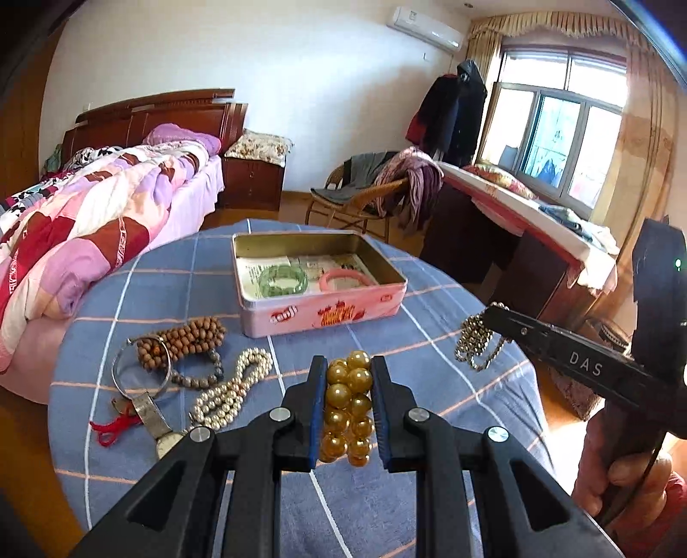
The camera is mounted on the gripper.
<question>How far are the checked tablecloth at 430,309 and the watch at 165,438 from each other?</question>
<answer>34.2 cm.</answer>
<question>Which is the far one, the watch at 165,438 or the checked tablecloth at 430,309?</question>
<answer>The checked tablecloth.</answer>
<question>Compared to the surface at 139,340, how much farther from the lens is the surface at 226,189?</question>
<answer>169.9 cm.</answer>
